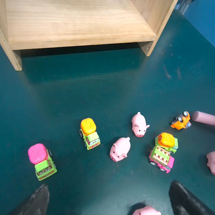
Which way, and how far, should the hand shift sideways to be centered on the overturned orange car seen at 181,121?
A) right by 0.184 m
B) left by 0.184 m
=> A) right by 0.184 m
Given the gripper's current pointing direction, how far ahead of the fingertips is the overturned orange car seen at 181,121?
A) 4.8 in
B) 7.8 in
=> B) 7.8 in
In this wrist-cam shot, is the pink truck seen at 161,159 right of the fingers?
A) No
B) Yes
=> B) Yes
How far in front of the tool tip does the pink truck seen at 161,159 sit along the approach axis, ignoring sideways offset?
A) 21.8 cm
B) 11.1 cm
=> B) 11.1 cm
